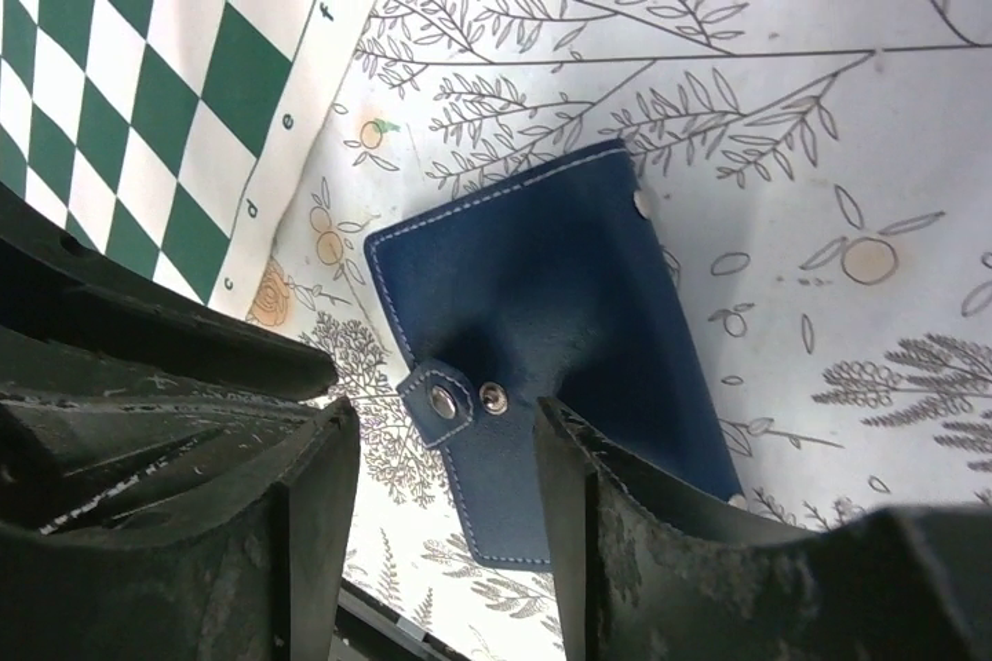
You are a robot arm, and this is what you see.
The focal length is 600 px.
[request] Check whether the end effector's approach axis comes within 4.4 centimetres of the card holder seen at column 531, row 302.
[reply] Yep
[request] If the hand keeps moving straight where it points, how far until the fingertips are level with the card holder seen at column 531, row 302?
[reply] 0.7 inches ahead.
